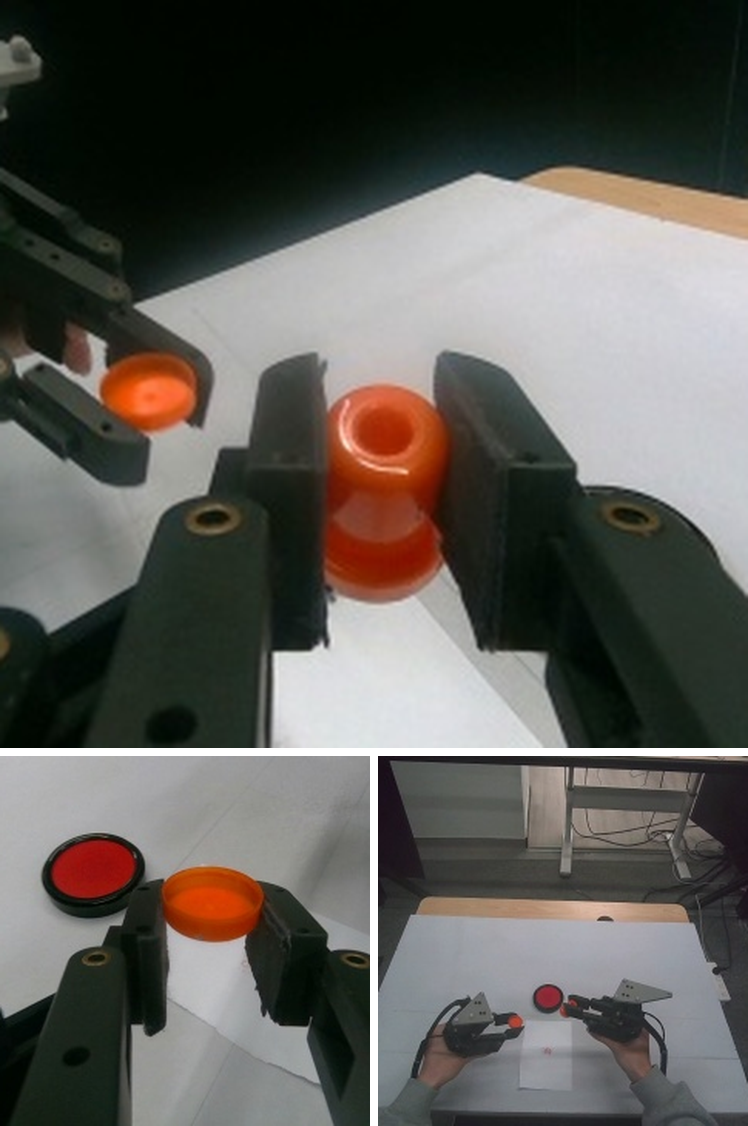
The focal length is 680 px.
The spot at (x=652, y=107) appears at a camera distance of 114.6 cm.
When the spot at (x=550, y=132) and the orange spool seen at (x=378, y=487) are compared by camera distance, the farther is the spot at (x=550, y=132).
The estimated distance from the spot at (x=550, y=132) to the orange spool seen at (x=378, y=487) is 104.4 cm.
